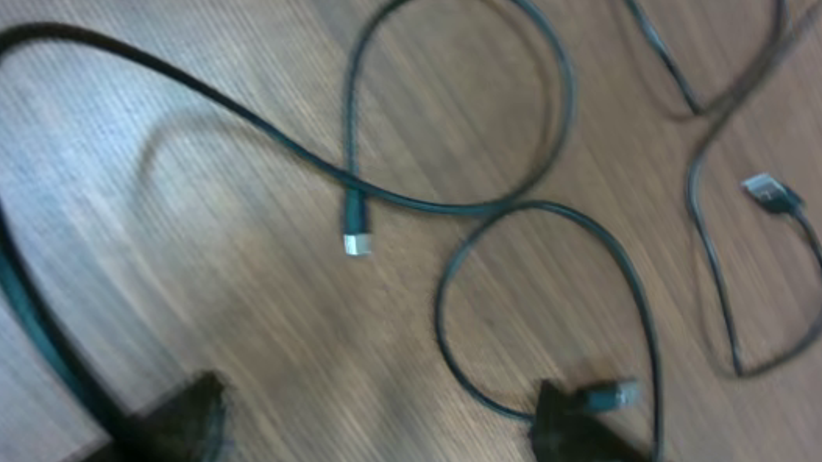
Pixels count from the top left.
* **lateral correction for the plug at (x=774, y=195):** Right.
* **the plug at (x=774, y=195) forward offset from the gripper tips along the tool axis:** 7.0 inches.
